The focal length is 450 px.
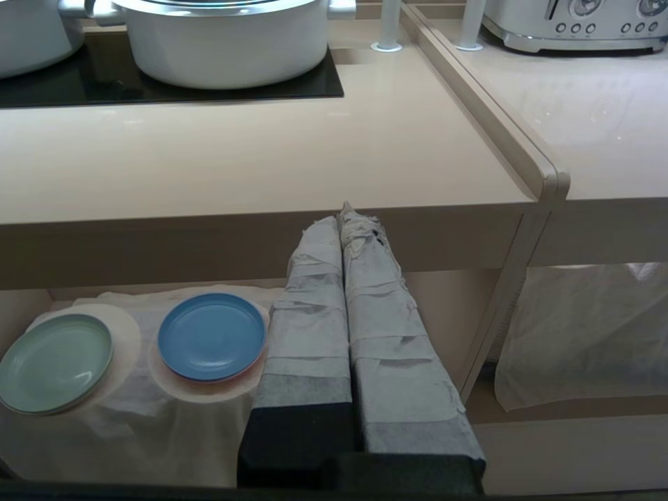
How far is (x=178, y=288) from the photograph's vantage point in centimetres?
93.4

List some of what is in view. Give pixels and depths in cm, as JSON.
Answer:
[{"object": "mint-green plate", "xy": [54, 362], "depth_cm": 74.3}, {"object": "blue plate", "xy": [211, 336], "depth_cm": 79.9}]

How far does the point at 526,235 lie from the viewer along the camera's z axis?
0.489 metres

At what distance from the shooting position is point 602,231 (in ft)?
1.628

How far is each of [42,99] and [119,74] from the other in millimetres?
122

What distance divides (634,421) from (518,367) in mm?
230

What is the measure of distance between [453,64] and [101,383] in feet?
2.469

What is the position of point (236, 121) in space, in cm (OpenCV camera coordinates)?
(-12.7, -16.7, 57.3)

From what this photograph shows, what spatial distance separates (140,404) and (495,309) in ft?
1.858

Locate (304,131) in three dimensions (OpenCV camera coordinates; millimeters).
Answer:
(-38, -147, 554)

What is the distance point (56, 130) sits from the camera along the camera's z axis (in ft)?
1.778

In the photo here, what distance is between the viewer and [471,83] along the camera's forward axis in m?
0.618

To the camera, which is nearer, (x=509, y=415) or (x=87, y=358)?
(x=87, y=358)

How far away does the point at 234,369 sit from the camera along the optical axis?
74.5cm

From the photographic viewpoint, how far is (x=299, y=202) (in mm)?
440

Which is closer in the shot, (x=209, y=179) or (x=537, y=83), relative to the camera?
(x=209, y=179)

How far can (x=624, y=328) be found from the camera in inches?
31.31

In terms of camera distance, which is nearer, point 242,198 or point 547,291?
point 242,198
